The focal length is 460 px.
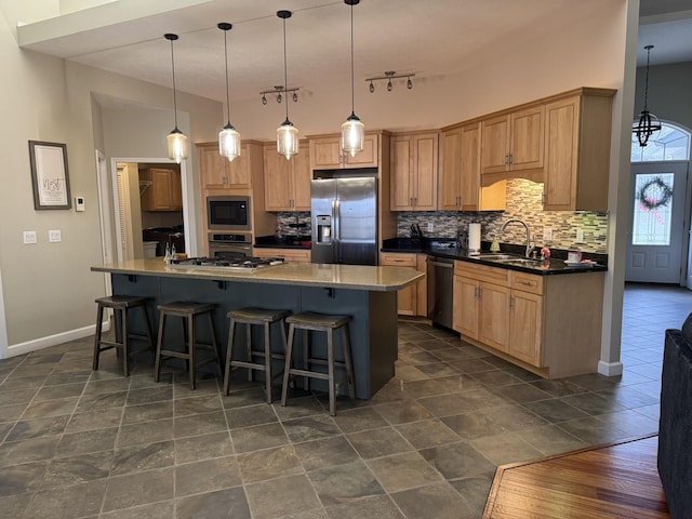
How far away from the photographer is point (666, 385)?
1955 mm

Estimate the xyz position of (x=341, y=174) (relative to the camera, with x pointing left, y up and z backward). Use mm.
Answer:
(64, 1113, -5992)

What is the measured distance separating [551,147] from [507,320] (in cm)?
147

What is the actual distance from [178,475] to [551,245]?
3575 mm

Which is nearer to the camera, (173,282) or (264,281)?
(264,281)

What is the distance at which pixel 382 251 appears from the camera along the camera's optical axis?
17.9ft

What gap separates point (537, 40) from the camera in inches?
167

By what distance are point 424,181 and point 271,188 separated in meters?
2.11

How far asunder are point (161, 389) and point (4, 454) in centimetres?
106

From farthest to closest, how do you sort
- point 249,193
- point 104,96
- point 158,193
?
point 158,193
point 249,193
point 104,96

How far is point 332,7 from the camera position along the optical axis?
11.5 feet

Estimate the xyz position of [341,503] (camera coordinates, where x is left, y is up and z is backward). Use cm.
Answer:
(2, -114, -213)

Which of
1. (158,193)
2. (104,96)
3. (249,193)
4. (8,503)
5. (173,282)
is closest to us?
(8,503)

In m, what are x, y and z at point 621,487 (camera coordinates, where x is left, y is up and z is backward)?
(-1.31, -1.09, -2.18)

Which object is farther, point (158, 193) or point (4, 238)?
point (158, 193)

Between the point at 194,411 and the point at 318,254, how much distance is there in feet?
9.46

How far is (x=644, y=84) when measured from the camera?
7.28 meters

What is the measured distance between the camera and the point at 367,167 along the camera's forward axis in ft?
18.1

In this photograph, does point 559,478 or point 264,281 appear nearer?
point 559,478

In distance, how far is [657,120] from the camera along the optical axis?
23.5ft

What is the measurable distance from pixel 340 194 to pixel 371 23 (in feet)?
6.75

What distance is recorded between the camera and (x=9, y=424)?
2961 millimetres

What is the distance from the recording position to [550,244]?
4254 millimetres
